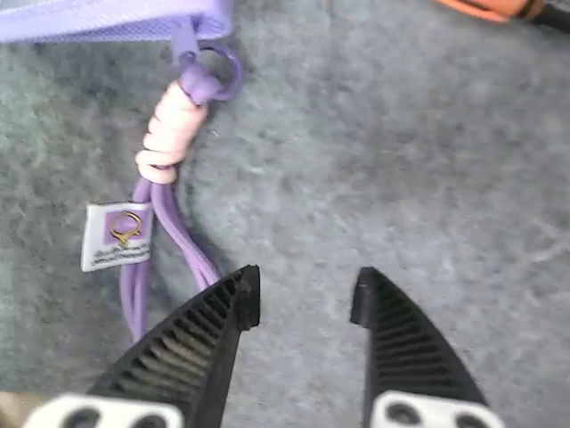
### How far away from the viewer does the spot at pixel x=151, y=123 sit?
15.6 centimetres

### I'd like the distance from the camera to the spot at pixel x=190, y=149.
16.5 centimetres

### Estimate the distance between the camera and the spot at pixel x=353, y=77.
15.1 centimetres

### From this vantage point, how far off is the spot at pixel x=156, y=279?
18.1 centimetres

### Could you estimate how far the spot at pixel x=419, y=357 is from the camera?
9.0 centimetres

